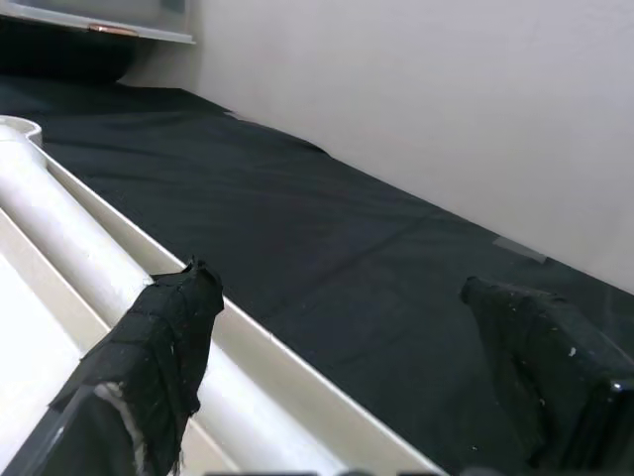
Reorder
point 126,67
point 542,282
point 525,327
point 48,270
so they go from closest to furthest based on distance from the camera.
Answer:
point 525,327 → point 48,270 → point 542,282 → point 126,67

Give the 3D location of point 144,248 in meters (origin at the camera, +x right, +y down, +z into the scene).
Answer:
(-0.101, 0.005, 0.226)

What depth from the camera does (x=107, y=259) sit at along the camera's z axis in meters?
0.22

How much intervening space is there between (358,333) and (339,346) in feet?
0.07

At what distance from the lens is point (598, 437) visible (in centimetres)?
6.2

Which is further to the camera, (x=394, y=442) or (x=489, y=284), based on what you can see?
(x=394, y=442)

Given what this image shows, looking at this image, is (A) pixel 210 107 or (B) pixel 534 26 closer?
(B) pixel 534 26

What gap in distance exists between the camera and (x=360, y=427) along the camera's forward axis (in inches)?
6.53

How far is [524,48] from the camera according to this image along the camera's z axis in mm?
468

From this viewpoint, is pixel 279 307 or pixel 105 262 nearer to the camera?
pixel 105 262

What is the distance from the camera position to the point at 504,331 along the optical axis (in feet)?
0.28

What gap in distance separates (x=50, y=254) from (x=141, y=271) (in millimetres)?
65

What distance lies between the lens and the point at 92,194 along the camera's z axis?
0.824ft

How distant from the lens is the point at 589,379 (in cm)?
6.2

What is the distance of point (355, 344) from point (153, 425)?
21.7 centimetres

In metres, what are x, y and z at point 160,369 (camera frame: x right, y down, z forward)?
(-0.028, 0.023, 0.070)

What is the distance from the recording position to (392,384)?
0.815 ft

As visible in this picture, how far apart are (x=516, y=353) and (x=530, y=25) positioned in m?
0.51

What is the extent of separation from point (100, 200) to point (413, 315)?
0.780ft

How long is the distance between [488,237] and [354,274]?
0.24 m

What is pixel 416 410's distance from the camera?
233mm

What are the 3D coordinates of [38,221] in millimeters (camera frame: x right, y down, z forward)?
(-169, -11, 237)

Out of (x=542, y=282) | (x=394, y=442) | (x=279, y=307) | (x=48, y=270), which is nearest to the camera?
(x=394, y=442)
